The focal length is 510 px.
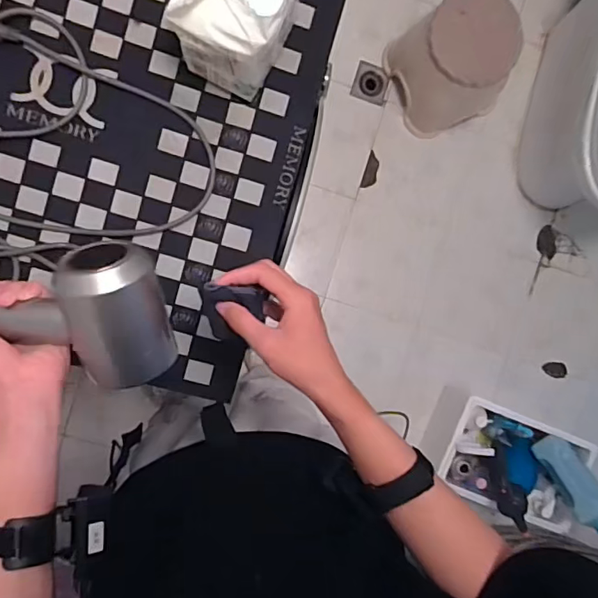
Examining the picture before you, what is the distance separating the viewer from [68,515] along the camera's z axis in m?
0.397

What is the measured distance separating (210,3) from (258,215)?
23.0 cm

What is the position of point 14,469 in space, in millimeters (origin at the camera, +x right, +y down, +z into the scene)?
(-215, 129, 374)

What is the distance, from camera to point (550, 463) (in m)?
1.410

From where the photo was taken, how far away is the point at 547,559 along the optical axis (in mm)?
349

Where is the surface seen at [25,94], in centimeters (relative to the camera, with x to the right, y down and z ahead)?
(-32.8, -24.3, 62.7)

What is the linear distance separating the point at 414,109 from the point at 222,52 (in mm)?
1181

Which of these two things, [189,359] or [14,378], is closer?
[14,378]

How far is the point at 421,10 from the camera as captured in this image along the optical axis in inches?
66.33

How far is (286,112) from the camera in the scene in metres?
0.672

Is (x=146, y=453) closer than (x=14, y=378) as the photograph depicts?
No

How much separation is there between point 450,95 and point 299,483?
1.450m

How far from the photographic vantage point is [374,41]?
1.721m

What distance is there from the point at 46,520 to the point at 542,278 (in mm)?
1689

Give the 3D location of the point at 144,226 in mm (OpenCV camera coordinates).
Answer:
(-194, -90, 649)

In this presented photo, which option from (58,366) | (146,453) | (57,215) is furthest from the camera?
(146,453)

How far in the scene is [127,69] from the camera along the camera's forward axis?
25.46 inches

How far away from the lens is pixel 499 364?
1657 mm

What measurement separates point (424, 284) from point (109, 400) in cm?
102.2

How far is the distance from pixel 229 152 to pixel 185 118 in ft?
0.220

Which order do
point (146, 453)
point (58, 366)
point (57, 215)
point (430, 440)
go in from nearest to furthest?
point (58, 366) → point (57, 215) → point (146, 453) → point (430, 440)

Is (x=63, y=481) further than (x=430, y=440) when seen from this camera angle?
No

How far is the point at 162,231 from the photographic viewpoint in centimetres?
65.0
